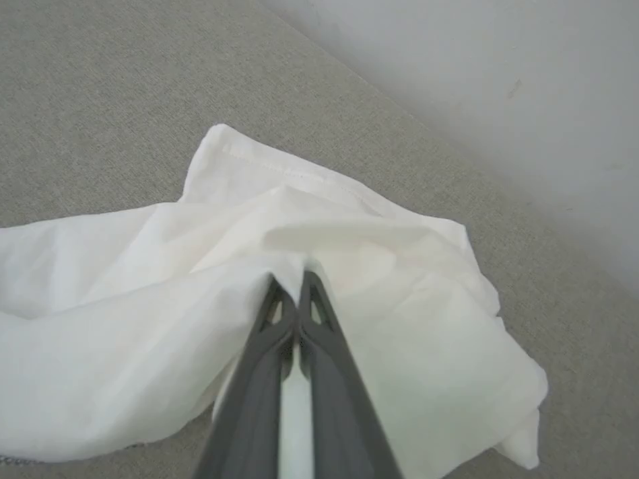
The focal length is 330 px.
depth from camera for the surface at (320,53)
Depth: 29.4 cm.

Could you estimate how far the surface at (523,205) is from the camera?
That's 27.2 cm.

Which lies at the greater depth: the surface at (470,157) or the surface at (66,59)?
The surface at (470,157).

